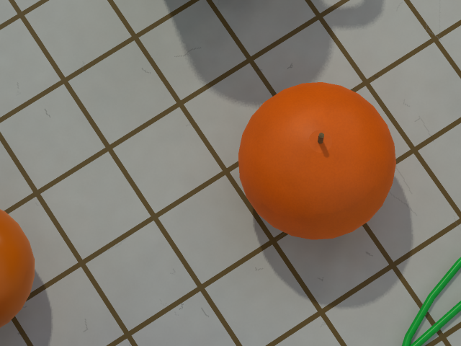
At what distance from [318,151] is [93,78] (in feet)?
0.47

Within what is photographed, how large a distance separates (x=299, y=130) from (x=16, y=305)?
0.16 meters

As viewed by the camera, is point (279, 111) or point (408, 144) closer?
point (279, 111)

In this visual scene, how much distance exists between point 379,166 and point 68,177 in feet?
0.54

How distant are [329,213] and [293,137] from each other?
3.9 cm

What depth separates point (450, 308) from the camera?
2.600 ft

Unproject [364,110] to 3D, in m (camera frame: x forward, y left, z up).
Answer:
(0.756, -0.063, 0.029)

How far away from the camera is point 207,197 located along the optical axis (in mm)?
807

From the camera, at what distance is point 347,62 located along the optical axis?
0.82 meters

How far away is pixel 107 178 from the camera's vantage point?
81.0 centimetres

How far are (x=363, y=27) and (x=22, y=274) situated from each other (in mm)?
221

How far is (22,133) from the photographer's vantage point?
816mm

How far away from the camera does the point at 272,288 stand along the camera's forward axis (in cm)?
79.5

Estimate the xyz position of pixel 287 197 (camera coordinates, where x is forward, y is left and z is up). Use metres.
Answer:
(0.746, -0.026, -0.011)

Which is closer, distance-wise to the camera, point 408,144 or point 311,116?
point 311,116

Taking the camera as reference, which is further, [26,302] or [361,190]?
[26,302]

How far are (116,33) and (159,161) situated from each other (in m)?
0.07

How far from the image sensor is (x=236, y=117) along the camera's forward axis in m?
0.82

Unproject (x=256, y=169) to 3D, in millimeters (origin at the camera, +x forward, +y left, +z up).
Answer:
(752, -12, 2)

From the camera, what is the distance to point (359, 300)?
79.4 cm

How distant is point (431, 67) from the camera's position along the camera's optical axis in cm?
82.4
